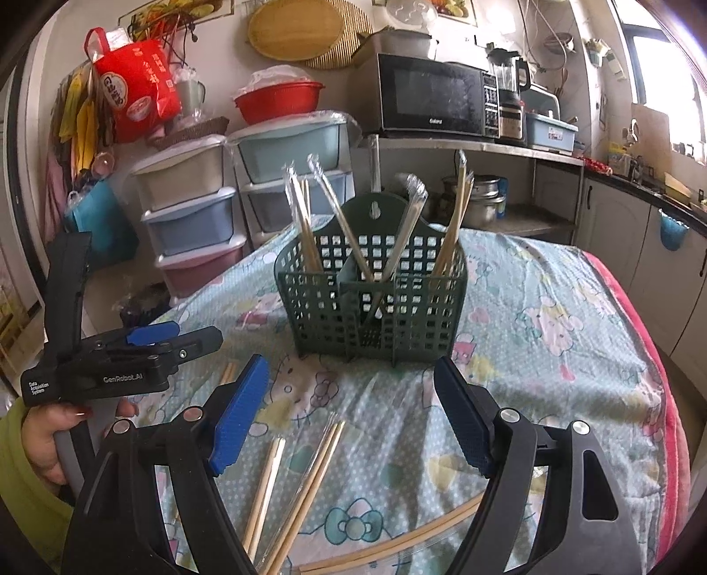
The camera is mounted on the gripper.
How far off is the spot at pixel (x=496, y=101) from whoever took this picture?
About 69.7 cm.
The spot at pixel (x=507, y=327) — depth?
Estimated at 30.3 cm.
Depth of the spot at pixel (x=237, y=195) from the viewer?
I'd say 75.2 cm.
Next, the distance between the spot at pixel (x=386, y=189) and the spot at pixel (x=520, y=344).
Somewhere around 97.8 cm.
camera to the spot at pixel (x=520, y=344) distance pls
Around 27.3 cm.
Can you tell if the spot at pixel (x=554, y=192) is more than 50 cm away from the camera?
yes
